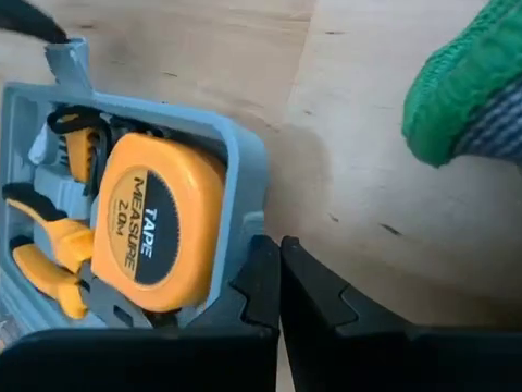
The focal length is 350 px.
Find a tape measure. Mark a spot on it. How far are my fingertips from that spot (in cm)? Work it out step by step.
Where the fingertips would meet: at (283, 256), depth ≈ 10.9 cm
Tape measure: at (163, 180), depth ≈ 10.4 cm
Forward = object depth - fingertip depth = 10.4 - 10.9 = -0.5 cm
Right of the fingertips ≈ -3.6 cm
Down from the fingertips ≈ -2.3 cm
Distance = √(forward² + right² + down²) = √((-0.5)² + (-3.6)² + (-2.3)²) = 4.3 cm
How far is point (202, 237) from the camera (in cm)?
9.8
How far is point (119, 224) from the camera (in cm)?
11.8
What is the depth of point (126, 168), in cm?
11.5
